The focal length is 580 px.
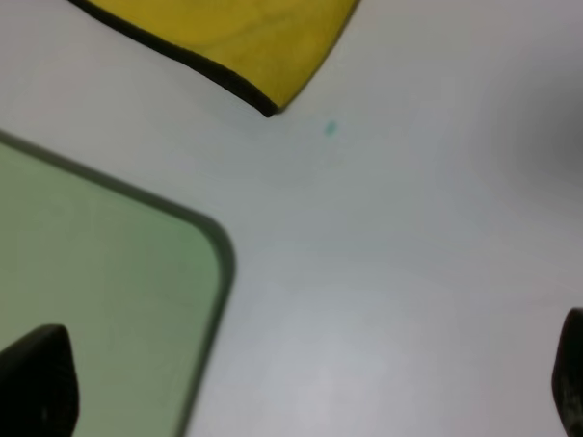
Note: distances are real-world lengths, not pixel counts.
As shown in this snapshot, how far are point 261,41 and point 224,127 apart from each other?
0.05 metres

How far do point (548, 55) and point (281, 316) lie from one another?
0.19 meters

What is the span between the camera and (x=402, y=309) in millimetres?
309

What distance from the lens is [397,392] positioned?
1.008 feet

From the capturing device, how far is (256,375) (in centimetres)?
33.3

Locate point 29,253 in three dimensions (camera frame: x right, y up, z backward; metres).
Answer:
(-0.172, -0.023, -0.386)

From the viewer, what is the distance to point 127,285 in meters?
0.36

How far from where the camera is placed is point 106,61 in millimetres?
380

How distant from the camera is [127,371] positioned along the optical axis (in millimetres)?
351

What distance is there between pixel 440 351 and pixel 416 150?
0.345 feet

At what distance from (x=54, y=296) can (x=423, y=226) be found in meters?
0.23

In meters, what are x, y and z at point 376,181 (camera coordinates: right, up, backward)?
(0.046, 0.020, -0.319)

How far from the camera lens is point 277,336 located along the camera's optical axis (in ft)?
1.09

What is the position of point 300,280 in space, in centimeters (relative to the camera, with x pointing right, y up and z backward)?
(0.5, -3.5, -32.9)

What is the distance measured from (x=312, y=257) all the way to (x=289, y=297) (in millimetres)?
26

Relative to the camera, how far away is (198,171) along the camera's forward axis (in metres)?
0.35

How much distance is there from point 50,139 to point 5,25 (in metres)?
0.10

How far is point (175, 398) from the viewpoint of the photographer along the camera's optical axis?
34.0 centimetres
